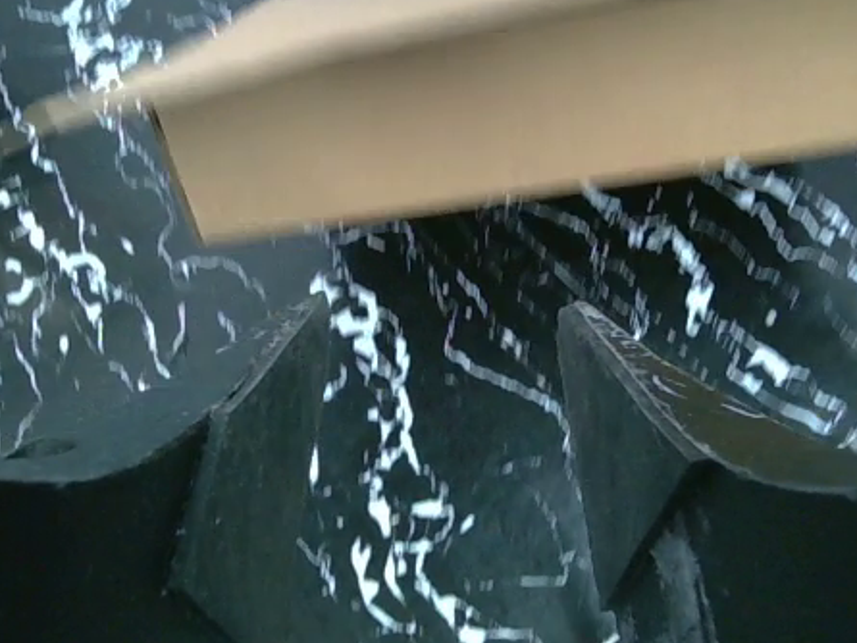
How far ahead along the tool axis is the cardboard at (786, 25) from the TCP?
0.107m
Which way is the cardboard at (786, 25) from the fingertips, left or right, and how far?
0.101m right
